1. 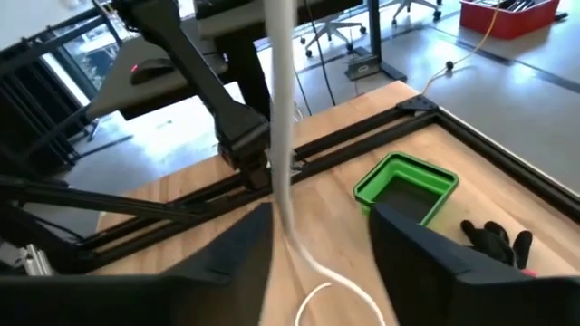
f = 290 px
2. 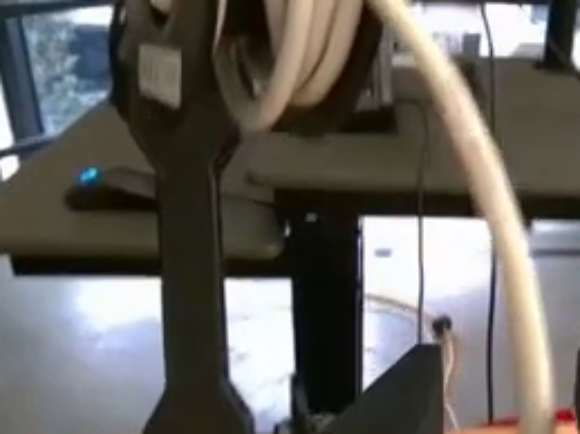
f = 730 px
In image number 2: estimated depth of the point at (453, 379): 2.0 meters
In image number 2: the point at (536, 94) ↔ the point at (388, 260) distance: 1.6 meters
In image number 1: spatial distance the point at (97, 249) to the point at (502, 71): 2.4 meters
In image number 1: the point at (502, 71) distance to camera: 1.9 meters
